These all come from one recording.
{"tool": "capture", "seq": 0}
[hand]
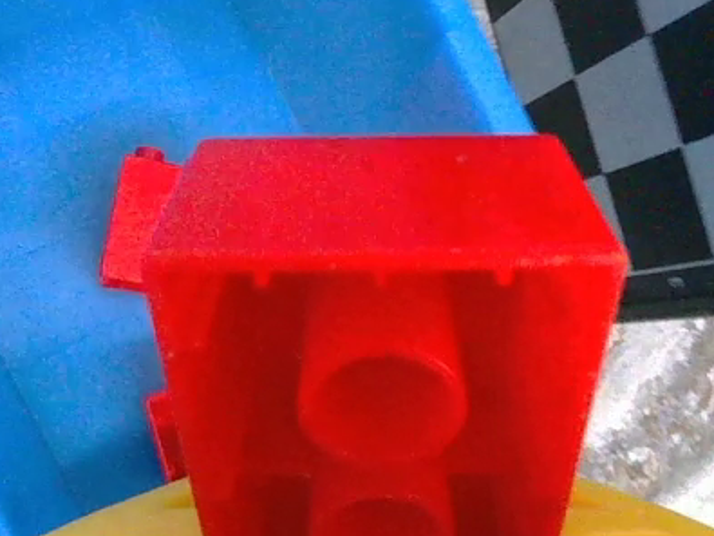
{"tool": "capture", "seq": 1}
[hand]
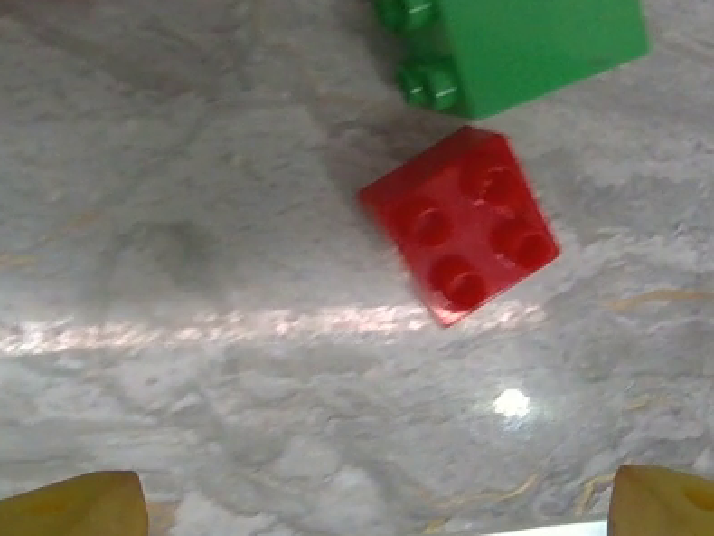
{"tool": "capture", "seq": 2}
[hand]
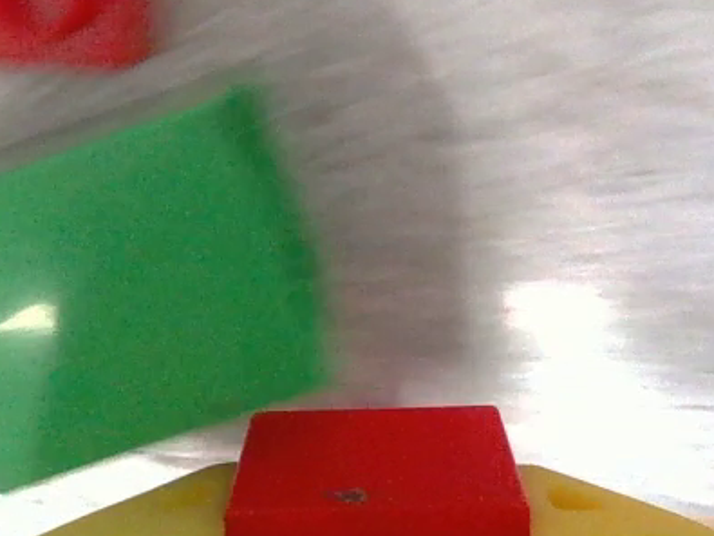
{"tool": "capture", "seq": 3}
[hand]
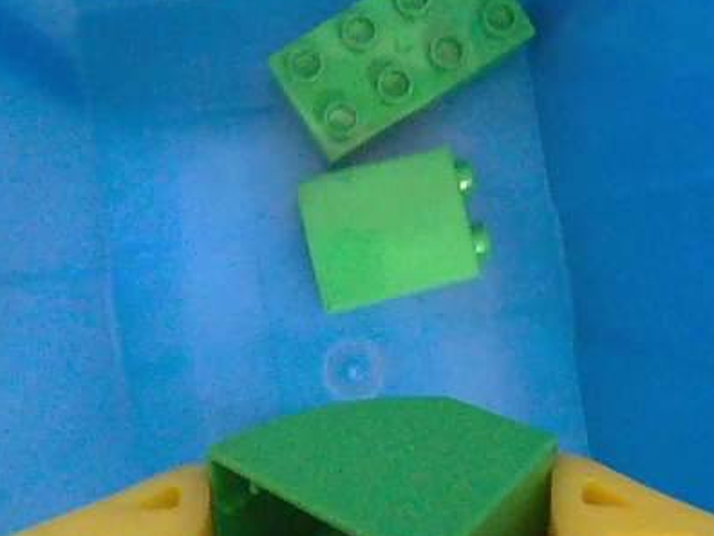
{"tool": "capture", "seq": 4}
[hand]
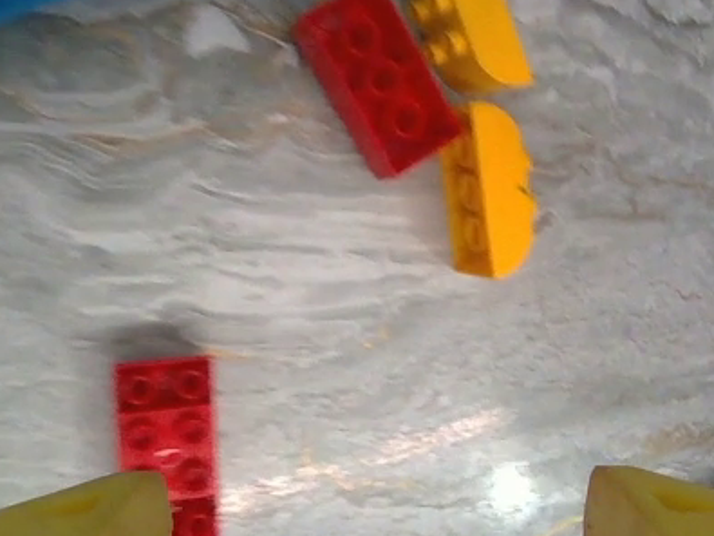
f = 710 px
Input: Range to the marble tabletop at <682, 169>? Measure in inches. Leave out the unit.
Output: 12.5
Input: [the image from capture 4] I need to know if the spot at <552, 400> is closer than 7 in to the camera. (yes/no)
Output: no
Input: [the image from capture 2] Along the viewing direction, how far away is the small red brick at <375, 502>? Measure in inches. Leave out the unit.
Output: 2.9
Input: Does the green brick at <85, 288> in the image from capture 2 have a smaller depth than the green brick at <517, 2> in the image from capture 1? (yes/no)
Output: yes
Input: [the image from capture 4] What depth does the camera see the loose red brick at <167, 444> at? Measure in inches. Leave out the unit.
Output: 9.2
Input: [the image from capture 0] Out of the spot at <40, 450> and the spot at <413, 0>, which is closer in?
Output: spot at <413, 0>
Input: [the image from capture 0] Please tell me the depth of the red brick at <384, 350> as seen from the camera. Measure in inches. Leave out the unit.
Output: 2.1
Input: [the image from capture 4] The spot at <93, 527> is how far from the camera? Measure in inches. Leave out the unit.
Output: 2.9
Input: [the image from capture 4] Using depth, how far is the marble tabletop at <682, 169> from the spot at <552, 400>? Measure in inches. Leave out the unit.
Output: 4.8
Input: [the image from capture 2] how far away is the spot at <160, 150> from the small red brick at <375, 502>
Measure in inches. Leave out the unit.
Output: 1.6
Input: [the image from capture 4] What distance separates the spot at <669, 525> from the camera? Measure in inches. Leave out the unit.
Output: 2.8
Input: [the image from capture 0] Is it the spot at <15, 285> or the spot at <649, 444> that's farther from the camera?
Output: spot at <649, 444>
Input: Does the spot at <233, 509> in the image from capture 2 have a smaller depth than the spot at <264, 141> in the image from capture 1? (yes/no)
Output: yes
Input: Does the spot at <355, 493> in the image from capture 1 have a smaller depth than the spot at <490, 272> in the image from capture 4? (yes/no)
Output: yes
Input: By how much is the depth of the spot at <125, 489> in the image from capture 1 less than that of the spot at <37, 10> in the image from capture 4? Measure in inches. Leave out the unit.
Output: 5.5
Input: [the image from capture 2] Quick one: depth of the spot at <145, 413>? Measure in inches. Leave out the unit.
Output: 2.9
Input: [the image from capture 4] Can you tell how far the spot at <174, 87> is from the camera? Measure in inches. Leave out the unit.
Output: 9.6
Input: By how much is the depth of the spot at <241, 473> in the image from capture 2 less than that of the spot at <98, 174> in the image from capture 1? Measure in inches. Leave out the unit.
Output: 2.8
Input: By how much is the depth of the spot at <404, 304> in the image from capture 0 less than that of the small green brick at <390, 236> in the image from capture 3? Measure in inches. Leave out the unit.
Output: 4.5
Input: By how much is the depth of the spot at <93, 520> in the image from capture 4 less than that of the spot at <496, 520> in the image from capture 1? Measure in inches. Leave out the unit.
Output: 4.8
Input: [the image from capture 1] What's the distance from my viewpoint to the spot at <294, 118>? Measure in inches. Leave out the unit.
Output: 6.1
